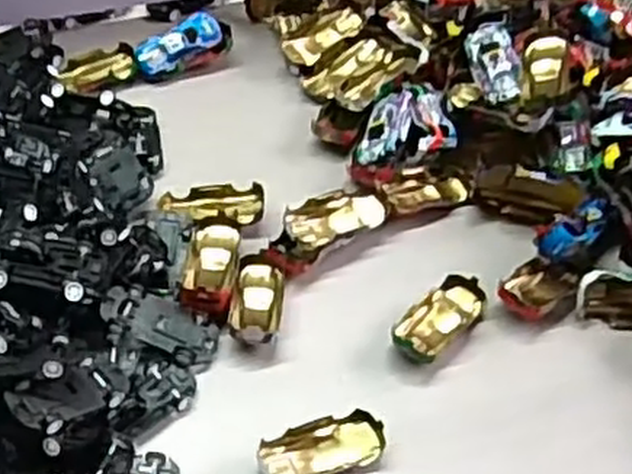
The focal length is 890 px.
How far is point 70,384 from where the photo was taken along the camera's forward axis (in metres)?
0.423

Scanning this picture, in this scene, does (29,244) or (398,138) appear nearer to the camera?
(29,244)

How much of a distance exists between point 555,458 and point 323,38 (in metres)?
0.331

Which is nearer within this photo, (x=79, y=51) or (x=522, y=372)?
(x=522, y=372)

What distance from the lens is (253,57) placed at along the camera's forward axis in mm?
640

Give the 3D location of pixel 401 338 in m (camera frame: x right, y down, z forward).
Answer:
(0.044, 0.054, 0.479)

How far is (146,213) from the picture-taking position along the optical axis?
1.734 ft

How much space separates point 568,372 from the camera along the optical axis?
1.586 ft

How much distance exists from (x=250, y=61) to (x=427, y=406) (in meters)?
0.292

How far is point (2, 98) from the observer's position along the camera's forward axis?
0.581m

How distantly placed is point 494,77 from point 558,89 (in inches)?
1.50

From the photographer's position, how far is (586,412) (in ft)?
1.529

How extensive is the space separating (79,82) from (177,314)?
0.214 m

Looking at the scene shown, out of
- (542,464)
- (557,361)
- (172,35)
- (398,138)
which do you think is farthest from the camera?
(172,35)

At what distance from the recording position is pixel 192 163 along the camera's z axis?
0.571 m

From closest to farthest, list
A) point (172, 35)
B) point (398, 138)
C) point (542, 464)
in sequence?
point (542, 464) < point (398, 138) < point (172, 35)

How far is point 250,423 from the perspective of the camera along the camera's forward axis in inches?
17.80

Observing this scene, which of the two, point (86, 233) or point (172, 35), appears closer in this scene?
point (86, 233)

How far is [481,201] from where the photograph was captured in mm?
554

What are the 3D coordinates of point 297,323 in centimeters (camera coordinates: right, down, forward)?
(-1.1, 4.9, 50.1)

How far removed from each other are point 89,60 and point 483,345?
331mm

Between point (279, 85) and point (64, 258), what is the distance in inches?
8.82

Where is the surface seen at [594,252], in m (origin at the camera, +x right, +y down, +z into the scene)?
(0.157, 0.009, 0.531)
